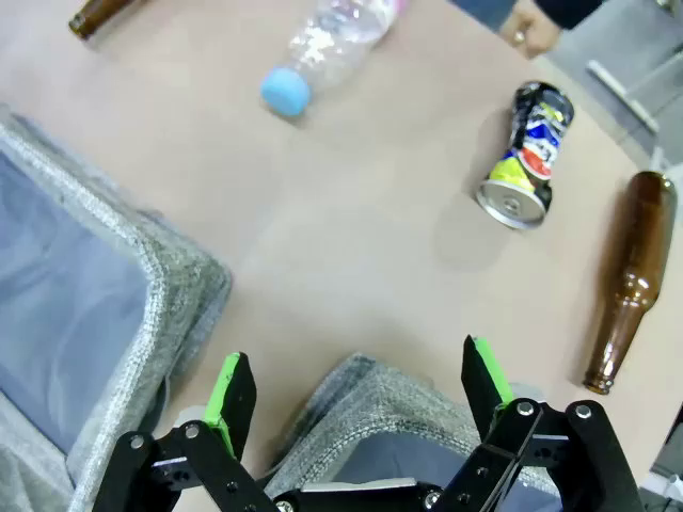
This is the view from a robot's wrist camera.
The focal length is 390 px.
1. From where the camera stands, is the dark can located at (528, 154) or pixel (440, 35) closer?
The dark can located at (528, 154)
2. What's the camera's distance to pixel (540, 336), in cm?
26.1 centimetres
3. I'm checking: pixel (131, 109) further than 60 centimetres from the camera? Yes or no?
No
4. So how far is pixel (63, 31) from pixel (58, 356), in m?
0.272 metres
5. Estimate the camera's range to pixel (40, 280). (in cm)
20.9 centimetres
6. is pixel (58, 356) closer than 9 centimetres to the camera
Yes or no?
No
